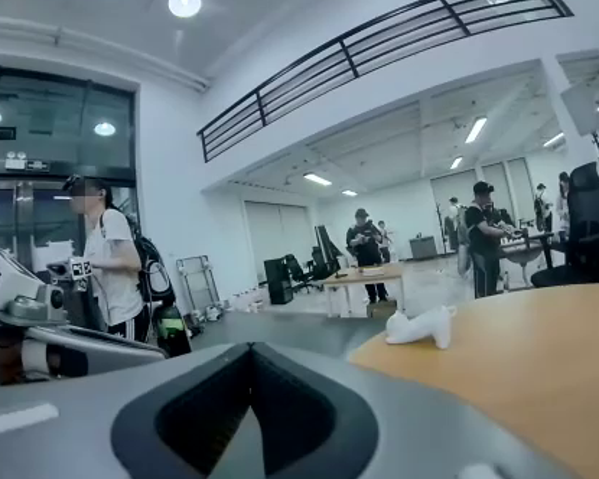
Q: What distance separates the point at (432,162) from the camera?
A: 444.3 centimeters
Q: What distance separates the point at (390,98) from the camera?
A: 209.9 centimeters
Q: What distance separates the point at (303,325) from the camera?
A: 280.9 centimeters
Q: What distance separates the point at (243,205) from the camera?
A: 454.3 centimeters
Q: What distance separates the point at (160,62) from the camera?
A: 259.3 centimeters
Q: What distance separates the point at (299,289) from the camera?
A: 492.7 centimeters
